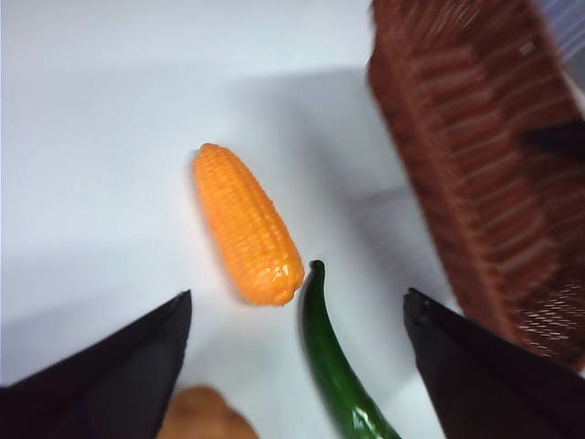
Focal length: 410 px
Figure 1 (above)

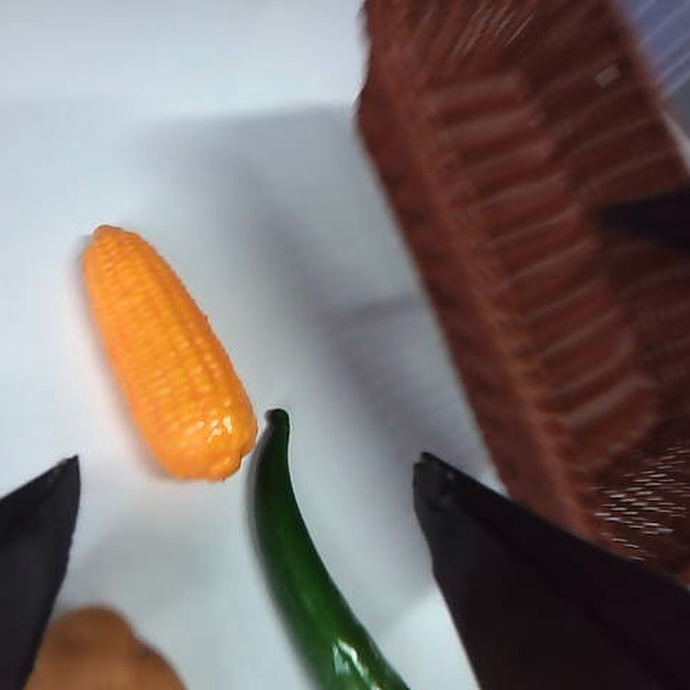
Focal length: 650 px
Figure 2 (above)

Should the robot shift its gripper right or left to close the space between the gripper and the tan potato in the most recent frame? left
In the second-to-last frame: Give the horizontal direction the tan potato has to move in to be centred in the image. right
